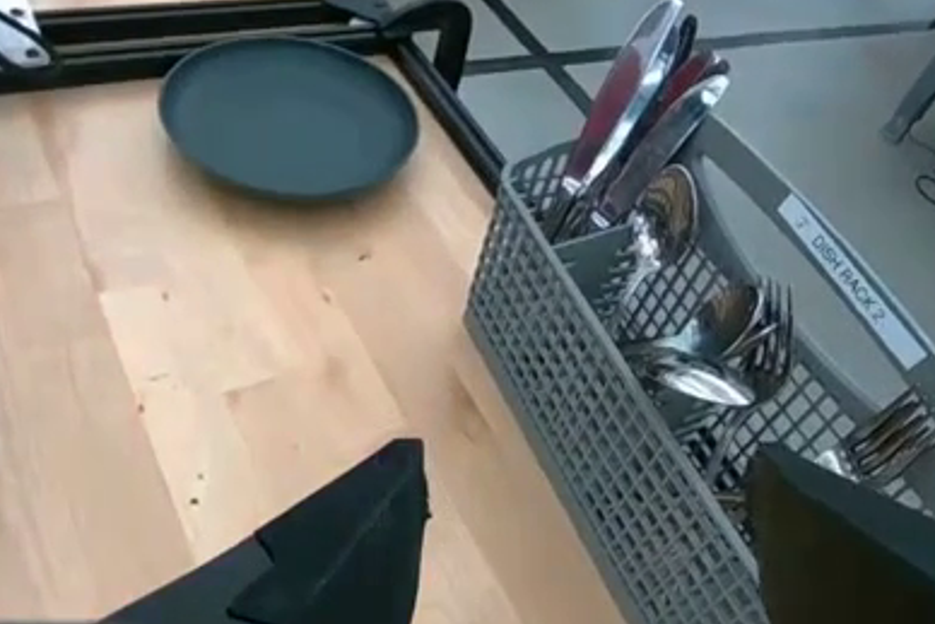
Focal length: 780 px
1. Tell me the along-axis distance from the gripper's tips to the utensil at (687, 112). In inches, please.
Approx. 13.6 inches
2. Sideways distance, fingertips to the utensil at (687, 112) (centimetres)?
8.5 centimetres to the right
